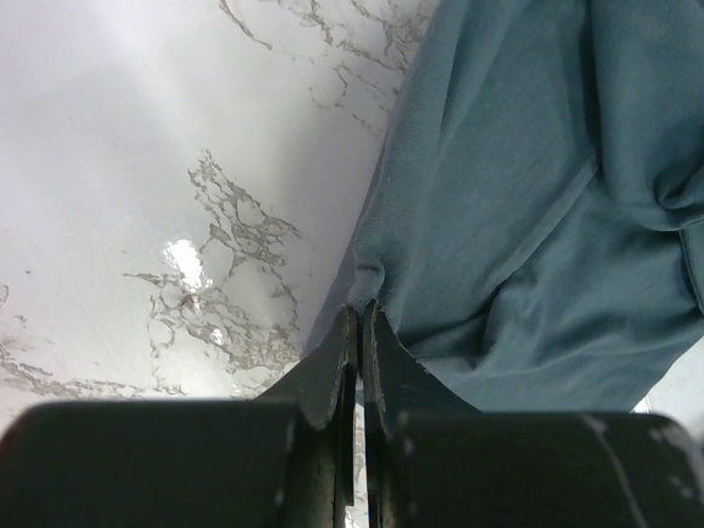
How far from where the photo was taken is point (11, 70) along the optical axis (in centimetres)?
16.2

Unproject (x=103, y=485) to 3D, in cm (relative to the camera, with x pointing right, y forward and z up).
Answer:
(-1.6, 3.1, -1.4)

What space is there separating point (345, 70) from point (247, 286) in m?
0.09

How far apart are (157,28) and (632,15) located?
17.7 centimetres

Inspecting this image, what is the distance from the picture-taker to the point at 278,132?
18.5 cm

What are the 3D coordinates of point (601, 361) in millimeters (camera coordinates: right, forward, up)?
(127, 239, -49)

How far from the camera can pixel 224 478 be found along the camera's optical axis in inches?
1.24

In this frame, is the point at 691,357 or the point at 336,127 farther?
the point at 691,357

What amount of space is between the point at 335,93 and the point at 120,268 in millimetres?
107

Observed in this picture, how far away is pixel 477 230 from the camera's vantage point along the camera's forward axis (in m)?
0.21

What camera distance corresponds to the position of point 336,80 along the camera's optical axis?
0.605ft

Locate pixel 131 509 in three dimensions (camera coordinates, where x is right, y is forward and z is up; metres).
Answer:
(-0.014, 0.031, -0.015)

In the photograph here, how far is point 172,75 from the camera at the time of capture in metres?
0.17

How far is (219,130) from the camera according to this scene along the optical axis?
0.18 m

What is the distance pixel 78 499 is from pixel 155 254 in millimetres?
167

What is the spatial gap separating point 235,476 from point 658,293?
0.26 m

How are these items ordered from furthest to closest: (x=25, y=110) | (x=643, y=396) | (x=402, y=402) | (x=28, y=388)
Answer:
(x=643, y=396), (x=28, y=388), (x=25, y=110), (x=402, y=402)

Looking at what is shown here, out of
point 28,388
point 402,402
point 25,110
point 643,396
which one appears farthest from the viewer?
point 643,396

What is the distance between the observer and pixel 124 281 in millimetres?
187

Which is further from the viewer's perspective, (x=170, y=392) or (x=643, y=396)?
(x=643, y=396)

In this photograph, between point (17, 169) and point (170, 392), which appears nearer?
point (17, 169)

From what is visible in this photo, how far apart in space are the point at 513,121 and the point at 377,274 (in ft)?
0.31

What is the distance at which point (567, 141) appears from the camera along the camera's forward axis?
20.5cm
